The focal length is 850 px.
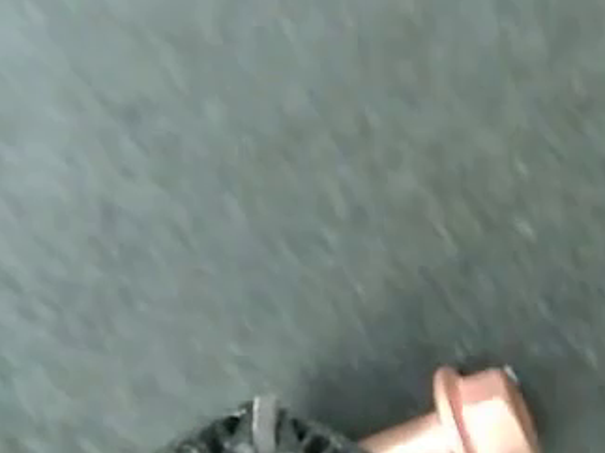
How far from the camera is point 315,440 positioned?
0.386ft

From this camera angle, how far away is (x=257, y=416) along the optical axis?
0.127 meters

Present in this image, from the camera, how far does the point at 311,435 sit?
4.66 inches

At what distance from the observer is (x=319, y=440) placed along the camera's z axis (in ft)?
0.386
